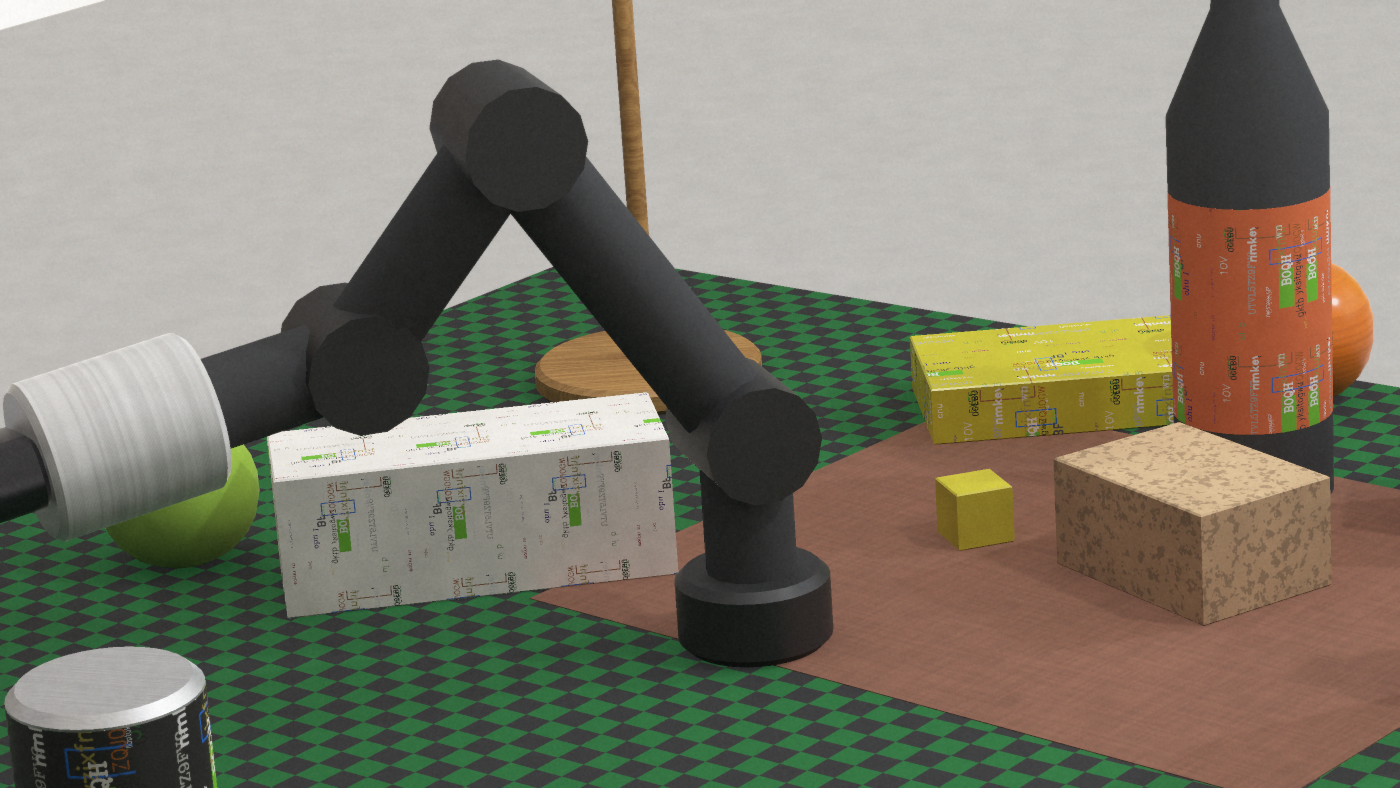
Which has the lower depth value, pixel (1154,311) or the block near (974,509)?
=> The block near (974,509) sits closer.
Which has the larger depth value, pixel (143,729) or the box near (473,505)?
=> The box near (473,505) sits farther back.
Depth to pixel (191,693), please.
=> The depth is 142 cm.
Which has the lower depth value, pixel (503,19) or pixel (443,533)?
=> Pixel (443,533), by the look of it.
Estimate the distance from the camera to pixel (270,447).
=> Roughly 181 cm from the viewpoint.
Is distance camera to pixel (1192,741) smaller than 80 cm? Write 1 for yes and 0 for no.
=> 0
